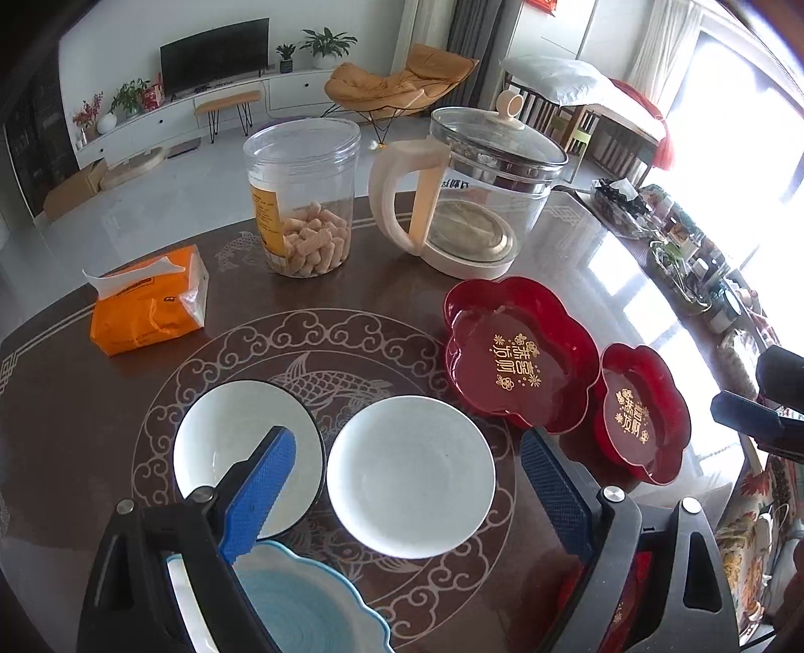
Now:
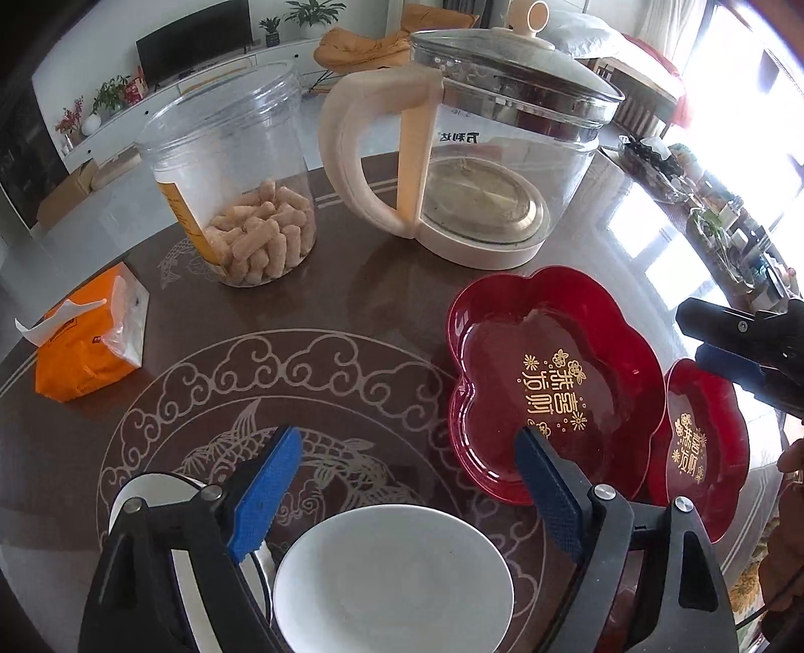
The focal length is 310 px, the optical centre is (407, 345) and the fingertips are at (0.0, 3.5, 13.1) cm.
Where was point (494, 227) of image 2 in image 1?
[475, 250]
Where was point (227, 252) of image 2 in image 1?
[292, 248]
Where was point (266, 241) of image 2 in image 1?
[322, 245]
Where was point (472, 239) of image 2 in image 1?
[460, 257]
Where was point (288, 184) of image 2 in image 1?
[330, 207]
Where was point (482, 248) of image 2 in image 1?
[466, 264]
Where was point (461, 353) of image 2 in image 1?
[451, 330]
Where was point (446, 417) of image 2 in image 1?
[441, 369]
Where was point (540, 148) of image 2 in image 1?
[508, 197]
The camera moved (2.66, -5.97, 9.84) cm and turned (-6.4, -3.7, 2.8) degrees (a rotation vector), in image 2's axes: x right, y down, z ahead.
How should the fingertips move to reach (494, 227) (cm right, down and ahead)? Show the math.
Match in image 1: (475, 250)
Lens distortion: too large to triangulate
Estimated depth ~ 23.8 cm
Right of the camera ~ 7.3 cm
Down from the camera ~ -9.9 cm
From the fingertips = (right, down, depth) - fingertips = (7.3, -9.9, 23.8) - (0.0, 3.5, 13.1) = (7.3, -13.4, 10.7) cm
Between the fingers? no
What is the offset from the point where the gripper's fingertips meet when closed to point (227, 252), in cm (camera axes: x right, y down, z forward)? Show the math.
Match in image 1: (292, 248)
Lens distortion: too large to triangulate
Estimated depth ~ 19.2 cm
Right of the camera ~ -13.1 cm
Down from the camera ~ -6.8 cm
From the fingertips = (right, down, depth) - fingertips = (-13.1, -6.8, 19.2) - (0.0, 3.5, 13.1) = (-13.1, -10.3, 6.1) cm
Between the fingers? no
